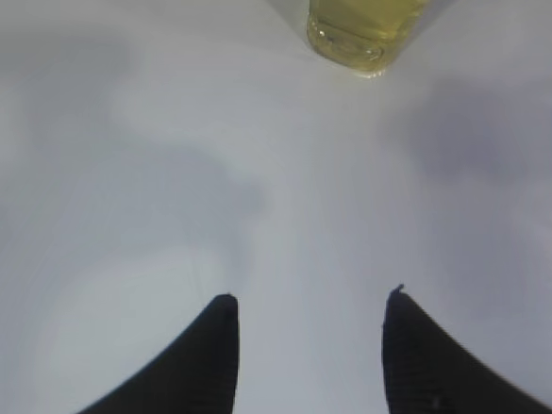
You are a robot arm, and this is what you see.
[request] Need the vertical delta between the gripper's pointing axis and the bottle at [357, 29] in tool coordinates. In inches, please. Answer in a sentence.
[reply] For the arm to point straight at the bottle at [357, 29], its up/down shift in the gripper's own frame is 2.8 inches up.
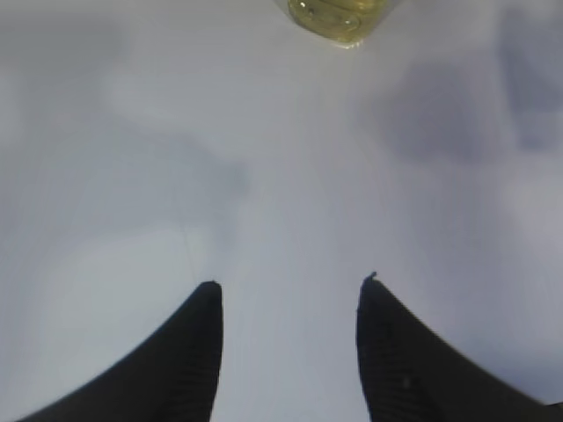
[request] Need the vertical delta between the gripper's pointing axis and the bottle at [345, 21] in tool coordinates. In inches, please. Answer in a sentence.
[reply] For the arm to point straight at the bottle at [345, 21], its up/down shift in the gripper's own frame is 3.1 inches up.
